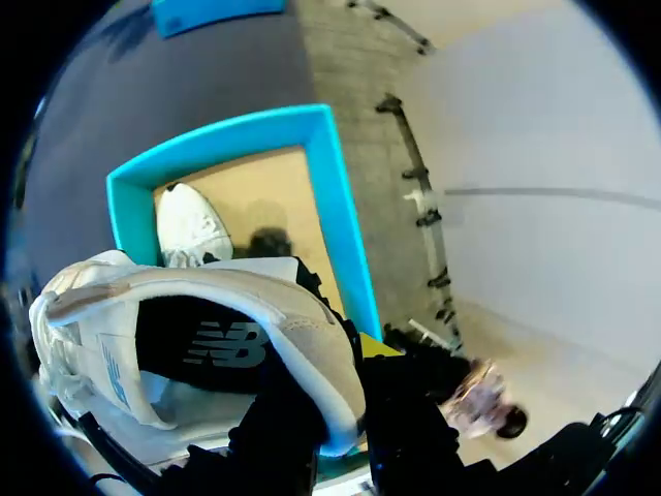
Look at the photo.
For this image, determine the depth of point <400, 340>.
53.9 in
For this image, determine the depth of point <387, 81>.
46.6 in
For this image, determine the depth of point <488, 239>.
41.6 in
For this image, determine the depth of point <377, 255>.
53.4 in
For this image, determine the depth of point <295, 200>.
14.1 in
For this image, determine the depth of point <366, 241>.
51.5 in
